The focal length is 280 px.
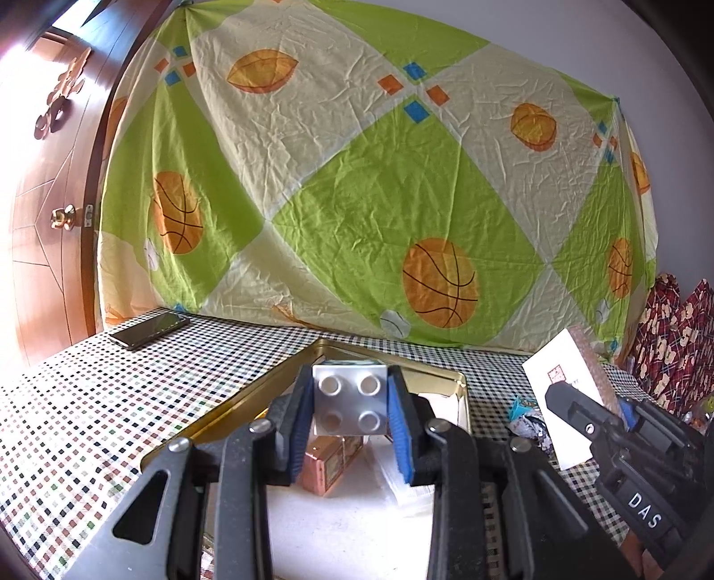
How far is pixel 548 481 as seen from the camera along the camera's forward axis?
0.152ft

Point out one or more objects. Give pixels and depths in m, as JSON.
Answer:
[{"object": "gold metal tray", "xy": [249, 412], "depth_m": 0.229}, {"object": "copper-coloured box", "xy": [327, 461], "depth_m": 0.167}, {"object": "grey studded toy brick", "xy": [349, 404], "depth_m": 0.109}, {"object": "phone", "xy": [149, 330], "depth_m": 0.375}]

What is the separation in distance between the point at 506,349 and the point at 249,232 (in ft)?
1.851

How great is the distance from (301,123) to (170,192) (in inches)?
10.98

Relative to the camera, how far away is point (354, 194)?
427 mm

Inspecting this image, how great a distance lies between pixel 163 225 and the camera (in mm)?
418

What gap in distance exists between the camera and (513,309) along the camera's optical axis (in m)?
0.476

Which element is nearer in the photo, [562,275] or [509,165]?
[509,165]

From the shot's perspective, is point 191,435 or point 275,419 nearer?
point 275,419

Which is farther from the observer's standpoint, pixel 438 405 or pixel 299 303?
pixel 299 303

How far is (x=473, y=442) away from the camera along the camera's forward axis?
6.9cm

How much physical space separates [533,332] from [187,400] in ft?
2.060

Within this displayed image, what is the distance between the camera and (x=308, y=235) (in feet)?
1.480

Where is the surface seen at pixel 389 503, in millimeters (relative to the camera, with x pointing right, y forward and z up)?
(31, 166, -151)

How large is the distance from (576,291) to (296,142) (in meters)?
0.661

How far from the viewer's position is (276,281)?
48.4 cm

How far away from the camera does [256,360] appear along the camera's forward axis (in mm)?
378

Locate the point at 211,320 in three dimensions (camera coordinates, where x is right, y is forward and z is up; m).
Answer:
(-0.273, 0.492, -0.031)
